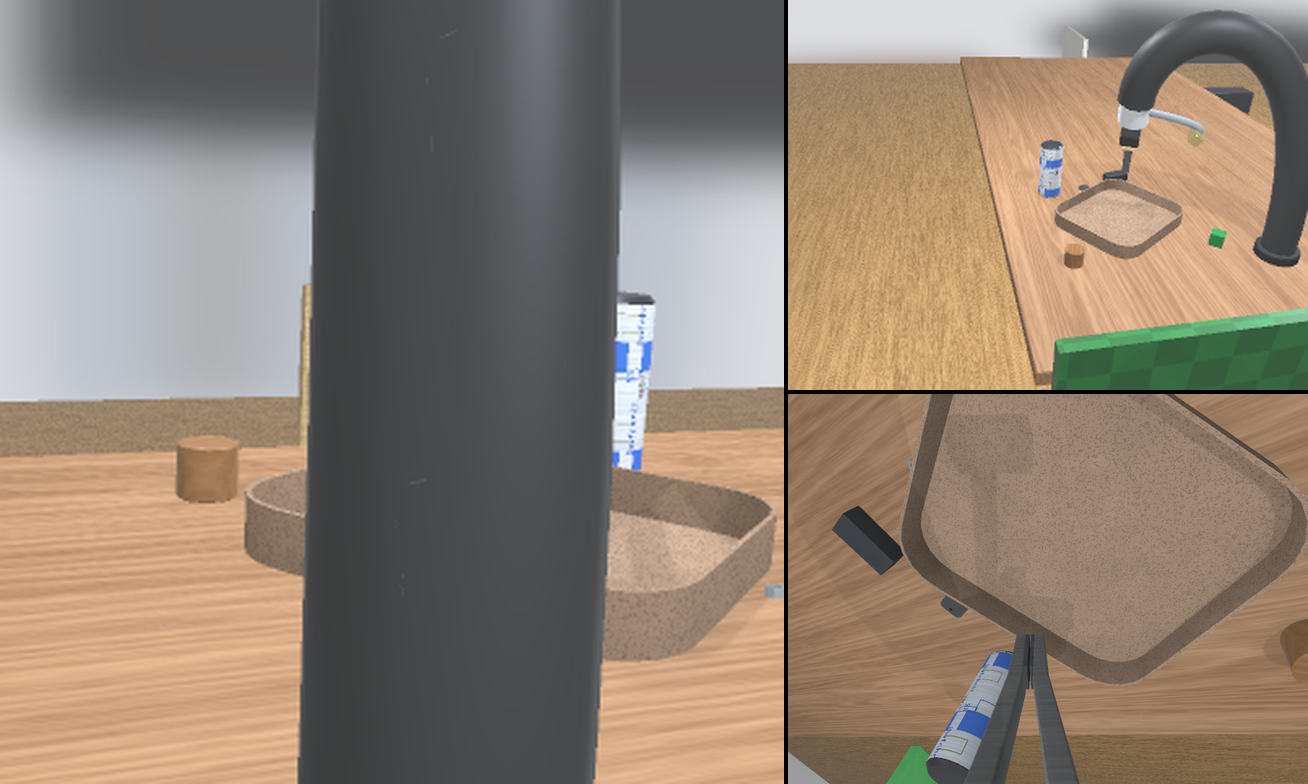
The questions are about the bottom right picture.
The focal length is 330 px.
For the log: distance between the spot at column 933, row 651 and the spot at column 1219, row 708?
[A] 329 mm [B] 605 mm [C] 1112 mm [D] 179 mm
A
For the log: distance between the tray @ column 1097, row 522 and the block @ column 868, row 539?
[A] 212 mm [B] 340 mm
A
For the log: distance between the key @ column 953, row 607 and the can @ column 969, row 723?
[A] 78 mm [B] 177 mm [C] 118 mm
C
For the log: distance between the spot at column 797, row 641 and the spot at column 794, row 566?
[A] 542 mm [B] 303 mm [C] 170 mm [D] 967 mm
C
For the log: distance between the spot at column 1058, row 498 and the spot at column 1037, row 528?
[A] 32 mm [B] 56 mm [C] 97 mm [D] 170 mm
A
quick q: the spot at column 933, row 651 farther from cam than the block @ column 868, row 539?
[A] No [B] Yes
B
